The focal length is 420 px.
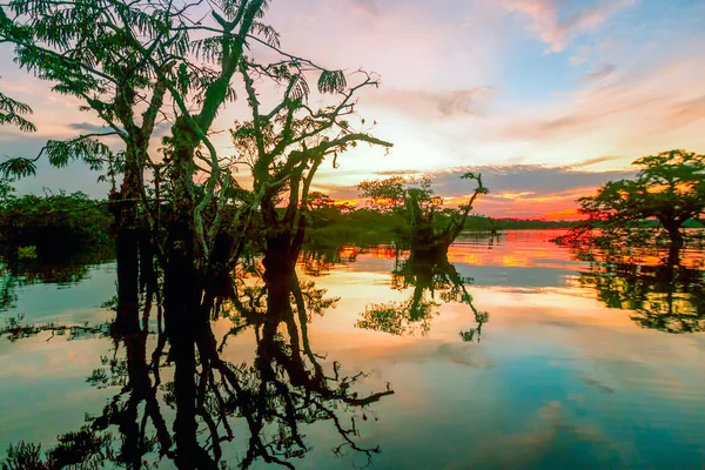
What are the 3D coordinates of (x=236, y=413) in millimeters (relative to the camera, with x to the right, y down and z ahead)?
(-1755, 2699, 6398)

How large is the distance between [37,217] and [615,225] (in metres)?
31.8

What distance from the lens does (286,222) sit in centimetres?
2084

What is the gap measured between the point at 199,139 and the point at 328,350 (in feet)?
23.8

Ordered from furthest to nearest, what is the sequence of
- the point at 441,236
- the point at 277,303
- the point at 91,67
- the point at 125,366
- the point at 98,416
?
1. the point at 441,236
2. the point at 277,303
3. the point at 91,67
4. the point at 125,366
5. the point at 98,416

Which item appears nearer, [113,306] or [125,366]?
[125,366]

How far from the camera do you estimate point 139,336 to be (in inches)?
422

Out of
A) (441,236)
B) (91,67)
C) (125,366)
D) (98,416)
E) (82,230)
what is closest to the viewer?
(98,416)

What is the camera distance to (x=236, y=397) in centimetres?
695

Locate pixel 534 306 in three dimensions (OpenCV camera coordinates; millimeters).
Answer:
(6480, 2538, 15062)

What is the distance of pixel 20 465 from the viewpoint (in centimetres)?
489

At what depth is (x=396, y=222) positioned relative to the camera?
1594 inches

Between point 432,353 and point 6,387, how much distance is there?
8.13 meters

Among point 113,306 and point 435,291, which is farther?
point 435,291

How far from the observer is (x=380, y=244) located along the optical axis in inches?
2505

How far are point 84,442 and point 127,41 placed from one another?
945 cm

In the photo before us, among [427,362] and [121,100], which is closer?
[427,362]

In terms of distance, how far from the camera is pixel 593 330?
37.4ft

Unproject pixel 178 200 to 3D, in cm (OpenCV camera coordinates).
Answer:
(-519, -103, 1255)

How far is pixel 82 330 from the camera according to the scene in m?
11.2

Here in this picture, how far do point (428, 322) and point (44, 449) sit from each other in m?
9.65

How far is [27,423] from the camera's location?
5.94m

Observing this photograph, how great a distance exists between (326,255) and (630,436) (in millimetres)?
37874
